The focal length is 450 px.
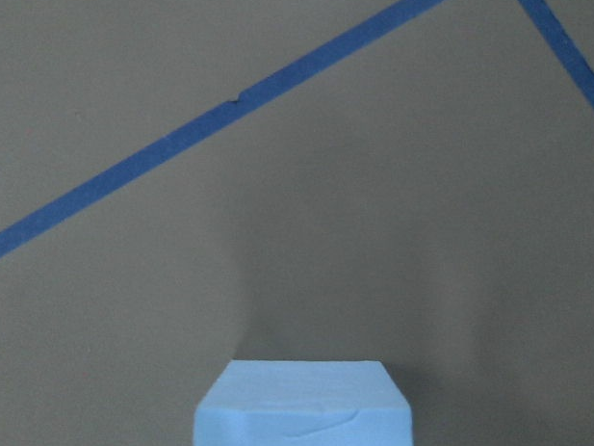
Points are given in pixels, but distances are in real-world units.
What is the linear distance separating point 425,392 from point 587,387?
6.6 cm

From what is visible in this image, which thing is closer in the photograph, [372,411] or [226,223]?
[372,411]

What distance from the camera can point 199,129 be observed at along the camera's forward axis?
192mm

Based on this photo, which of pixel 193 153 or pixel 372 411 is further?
pixel 193 153

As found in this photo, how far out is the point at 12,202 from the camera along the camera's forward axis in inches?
7.58

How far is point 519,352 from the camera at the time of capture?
18.2 centimetres

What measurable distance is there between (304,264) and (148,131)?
0.088 m

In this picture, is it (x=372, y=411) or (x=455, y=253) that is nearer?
(x=372, y=411)

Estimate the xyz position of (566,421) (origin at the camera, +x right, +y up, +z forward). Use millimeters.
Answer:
(109, -80, 179)

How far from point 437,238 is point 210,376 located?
11.1 centimetres

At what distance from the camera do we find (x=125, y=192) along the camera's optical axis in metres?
0.192

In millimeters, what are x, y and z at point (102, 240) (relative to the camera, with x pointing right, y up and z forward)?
(-83, -7, 190)

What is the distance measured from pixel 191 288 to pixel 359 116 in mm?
102

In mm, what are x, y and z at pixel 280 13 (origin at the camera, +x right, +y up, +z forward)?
(-7, 92, 196)

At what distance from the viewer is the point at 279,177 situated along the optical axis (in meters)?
0.190

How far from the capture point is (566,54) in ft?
0.627

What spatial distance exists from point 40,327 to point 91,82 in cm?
10.8

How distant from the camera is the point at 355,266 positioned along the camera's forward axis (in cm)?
18.7

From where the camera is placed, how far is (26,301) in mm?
189

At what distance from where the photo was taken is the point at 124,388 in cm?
18.5

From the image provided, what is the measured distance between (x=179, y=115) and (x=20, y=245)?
0.088m
